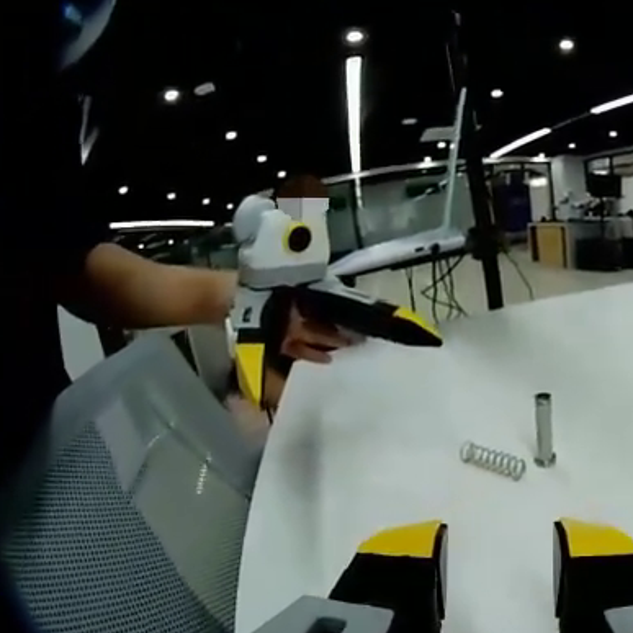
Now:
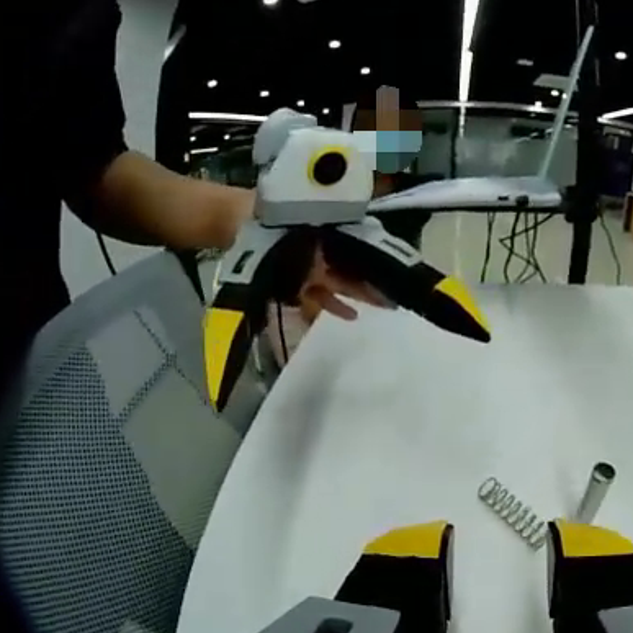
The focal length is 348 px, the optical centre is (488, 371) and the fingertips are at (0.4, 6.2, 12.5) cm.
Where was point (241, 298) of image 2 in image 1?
[256, 338]
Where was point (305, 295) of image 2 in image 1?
[286, 349]
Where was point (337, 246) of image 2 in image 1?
[309, 301]
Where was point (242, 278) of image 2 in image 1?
[253, 324]
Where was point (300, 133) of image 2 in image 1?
[271, 213]
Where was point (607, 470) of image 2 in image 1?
[547, 396]
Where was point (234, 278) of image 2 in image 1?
[246, 325]
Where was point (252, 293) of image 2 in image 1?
[262, 334]
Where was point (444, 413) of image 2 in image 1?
[418, 417]
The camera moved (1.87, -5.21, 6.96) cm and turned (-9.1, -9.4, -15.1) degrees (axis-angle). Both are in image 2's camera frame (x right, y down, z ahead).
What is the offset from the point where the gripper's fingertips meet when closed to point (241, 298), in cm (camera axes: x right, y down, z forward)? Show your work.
In image 1: (256, 338)
Lens distortion: too large to triangulate
Estimated depth ~ 13.8 cm
Right of the camera ~ -12.2 cm
Down from the camera ~ -3.6 cm
Offset = (right, down, depth) - fingertips = (-12.2, -3.6, 13.8) - (0.4, 6.2, 12.5) = (-12.6, -9.8, 1.3) cm
Between the fingers? no
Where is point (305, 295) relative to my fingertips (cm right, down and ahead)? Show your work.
In image 1: (286, 349)
Lens distortion: large, but it mostly cancels out here
Corrected for the turn = (286, 349) rotated by (9.1, 9.4, 15.1) degrees = (369, 254)
Parallax in x = 369 - 305 = 64 px
Pixels from centre = 369 - 488 = -119 px
Depth = (focal length * move right - pixels from centre * move ahead) / parallax = (348 * 1.87 - (-119) * 6.96) / 64 = (650.76 - (-828.24)) / 64 = 1479 / 64 = 23.1 cm
Right of the camera ~ -13.7 cm
Down from the camera ~ -5.7 cm
Offset = (right, down, depth) - fingertips = (-13.7, -5.7, 23.1) - (0.4, 6.2, 12.5) = (-14.1, -11.9, 10.6) cm
Between the fingers? no
